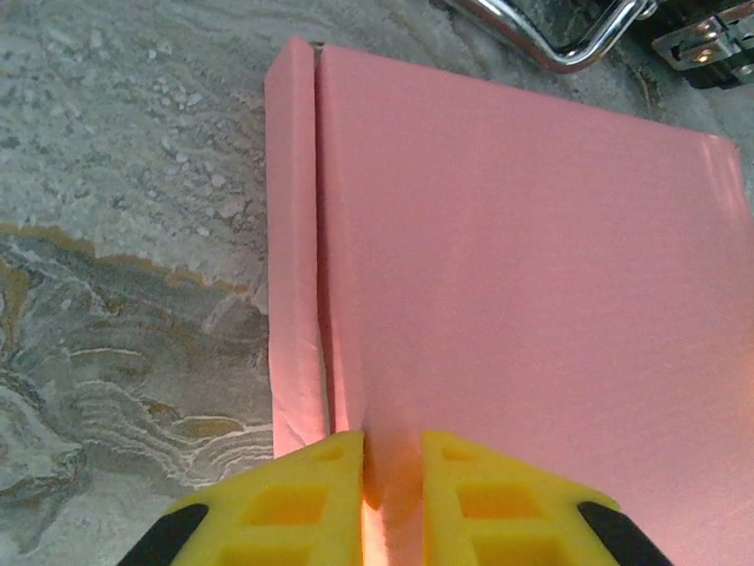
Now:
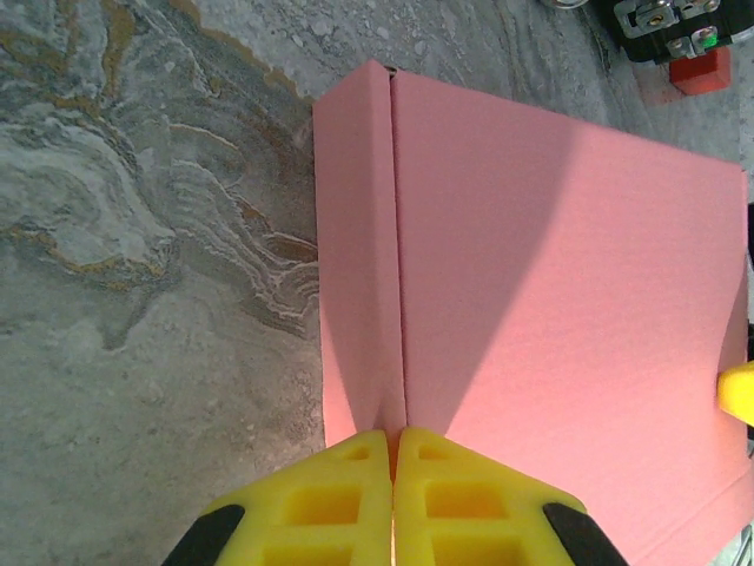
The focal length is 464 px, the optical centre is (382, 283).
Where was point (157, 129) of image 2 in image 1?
[57, 362]
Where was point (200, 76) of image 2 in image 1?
[98, 302]
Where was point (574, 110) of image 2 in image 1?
hidden
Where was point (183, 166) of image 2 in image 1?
[85, 386]
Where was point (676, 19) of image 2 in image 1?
[737, 49]
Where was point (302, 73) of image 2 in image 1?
[209, 261]
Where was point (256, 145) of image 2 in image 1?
[160, 345]
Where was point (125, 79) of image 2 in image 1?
[23, 330]
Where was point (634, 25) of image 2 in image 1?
[679, 59]
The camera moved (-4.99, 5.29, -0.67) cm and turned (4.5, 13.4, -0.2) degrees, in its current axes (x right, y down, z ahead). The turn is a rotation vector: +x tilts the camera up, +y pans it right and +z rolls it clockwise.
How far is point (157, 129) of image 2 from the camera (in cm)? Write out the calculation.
Match in image 1: (57, 362)
Lens distortion: small
Without the rotation = (57, 362) rotated by (-4.5, -13.4, 0.2) degrees = (-151, 422)
Disparity in x = -151 - 157 = -308 px
Pixels from centre = -151 - 382 = -533 px
Depth = (focal length * move right - pixels from centre * move ahead) / disparity = (464 * (-4.99) - (-533) * (-0.67)) / (-308) = (-2315.36 - 357.11) / (-308) = -2672.47 / (-308) = 8.7 cm
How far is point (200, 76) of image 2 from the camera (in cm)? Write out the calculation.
Match in image 1: (98, 302)
Lens distortion: small
Without the rotation = (98, 302) rotated by (-4.5, -13.4, 0.2) degrees = (-83, 345)
Disparity in x = -83 - 200 = -283 px
Pixels from centre = -83 - 382 = -465 px
Depth = (focal length * move right - pixels from centre * move ahead) / disparity = (464 * (-4.99) - (-465) * (-0.67)) / (-283) = (-2315.36 - 311.55) / (-283) = -2626.91 / (-283) = 9.3 cm
